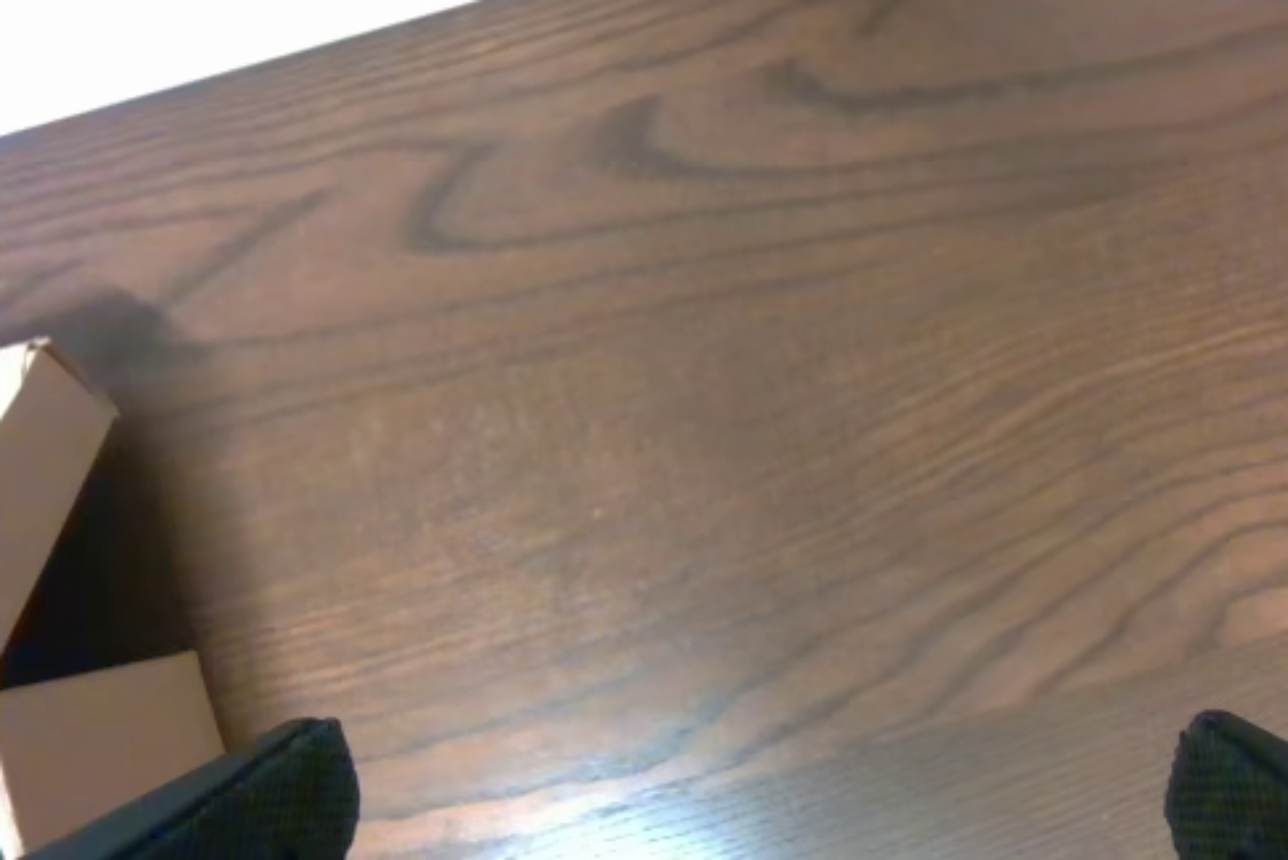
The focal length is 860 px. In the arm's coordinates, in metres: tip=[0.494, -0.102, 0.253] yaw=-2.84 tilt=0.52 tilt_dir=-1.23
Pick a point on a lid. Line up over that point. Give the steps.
Lid: pixel (14, 419)
Spot straight below the gripper: (773, 609)
Offset right in the image ≈ -0.273 m
Offset up in the image ≈ 0.069 m
Image right, in the arm's axes = (cos(yaw), sin(yaw)) = (cos(-2.84), sin(-2.84)) = (-0.955, -0.297)
Image up, in the arm's axes = (-sin(yaw), cos(yaw)) = (0.297, -0.955)
Move = offset right * image right + offset up * image up = -0.273 * (-0.955, -0.297) + 0.069 * (0.297, -0.955) = (0.281, 0.015) m
New position = tip + move = (0.494, -0.102) + (0.281, 0.015) = (0.775, -0.087) m
Length of the move = sqrt(0.281^2 + 0.015^2) = 0.281 m
Lined up to begin with (within 0.02 m)? 0.281 >= 0.02, so no
